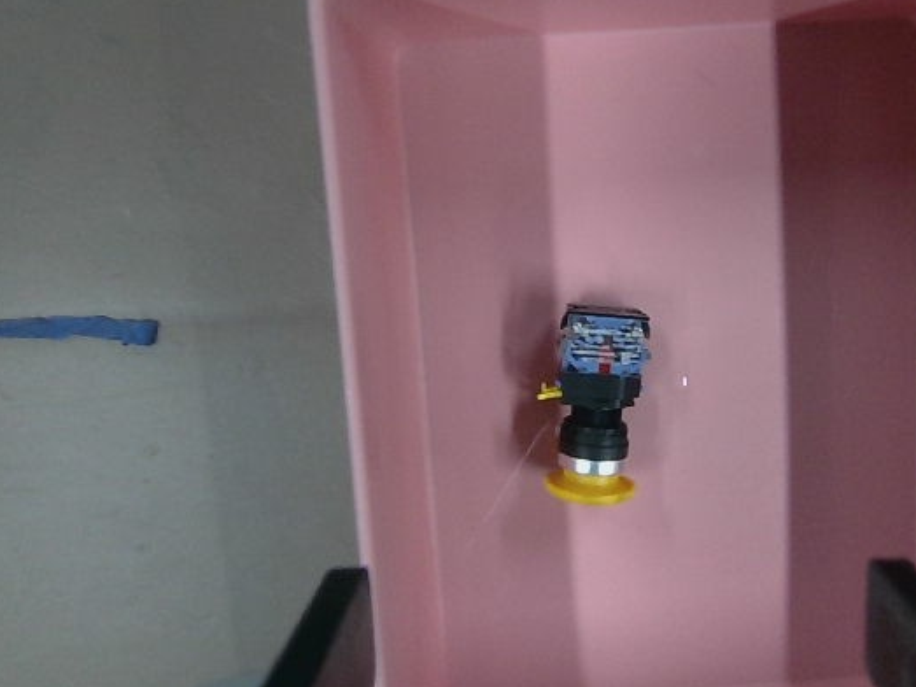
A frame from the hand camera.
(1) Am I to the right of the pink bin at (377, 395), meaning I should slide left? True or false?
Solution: true
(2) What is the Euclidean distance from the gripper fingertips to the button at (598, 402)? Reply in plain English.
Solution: Straight-line range from the fingertips to the button at (598, 402): 163 millimetres.
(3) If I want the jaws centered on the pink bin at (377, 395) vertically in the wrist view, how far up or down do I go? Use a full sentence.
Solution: The gripper's vertical error to the pink bin at (377, 395), expressed in its own frame, is 9 millimetres up.
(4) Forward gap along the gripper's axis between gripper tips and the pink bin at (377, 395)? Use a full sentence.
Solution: Projected onto the approach axis, the distance from the fingertips to the pink bin at (377, 395) comes to 113 millimetres.
